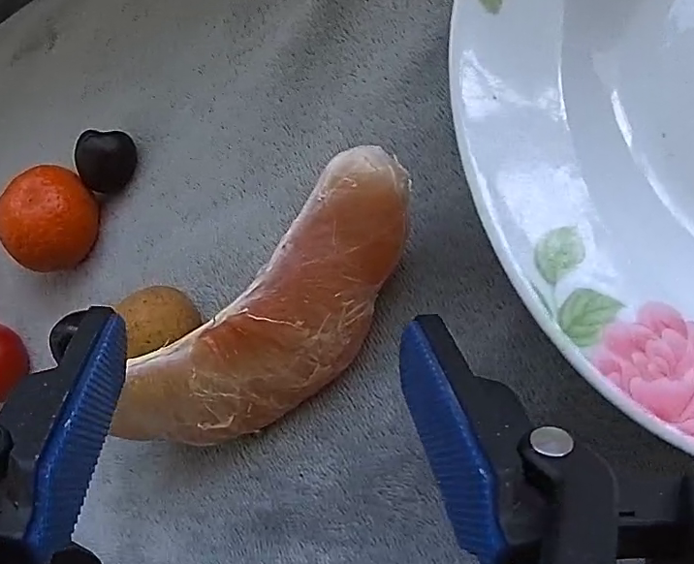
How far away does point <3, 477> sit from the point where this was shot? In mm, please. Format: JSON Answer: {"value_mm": 71}
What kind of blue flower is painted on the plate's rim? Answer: The flower is pink, not blue.
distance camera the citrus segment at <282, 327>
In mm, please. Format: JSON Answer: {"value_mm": 142}
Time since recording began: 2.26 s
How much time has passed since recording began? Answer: 2.26 seconds have passed since recording began.
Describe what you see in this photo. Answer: A peeled citrus segment lies on a grey fuzzy cloth, between the blue-padded jaws of a gripper. To the left are several small round items in orange, red, tan and dark colours. Part of a white plate with a floral pattern shows on the right.
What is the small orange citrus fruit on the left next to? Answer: It is next to a dark, shiny round item.
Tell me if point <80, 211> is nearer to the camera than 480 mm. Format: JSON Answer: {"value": true}
